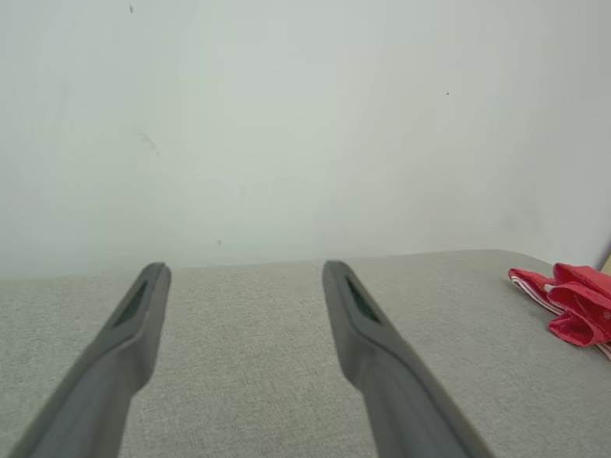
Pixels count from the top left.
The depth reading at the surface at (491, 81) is 30.3 in.
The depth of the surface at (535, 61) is 31.6 in.
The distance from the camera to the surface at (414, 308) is 14.8 in.
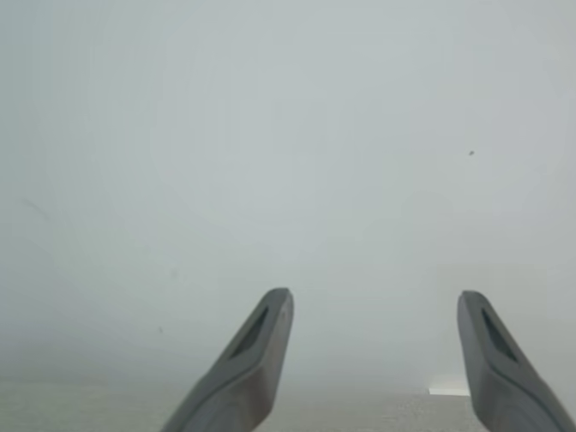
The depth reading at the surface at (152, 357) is 25.3 in.
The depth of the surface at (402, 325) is 22.7 in.
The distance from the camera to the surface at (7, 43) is 20.3 in.
